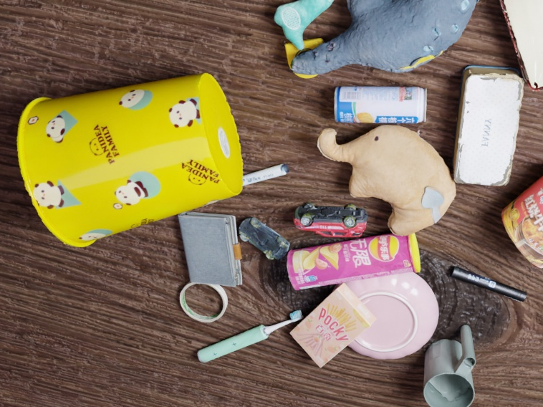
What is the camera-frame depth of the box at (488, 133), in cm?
96.5
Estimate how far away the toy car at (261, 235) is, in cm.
110.4
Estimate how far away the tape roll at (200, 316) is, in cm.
118.5
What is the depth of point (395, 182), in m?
0.959
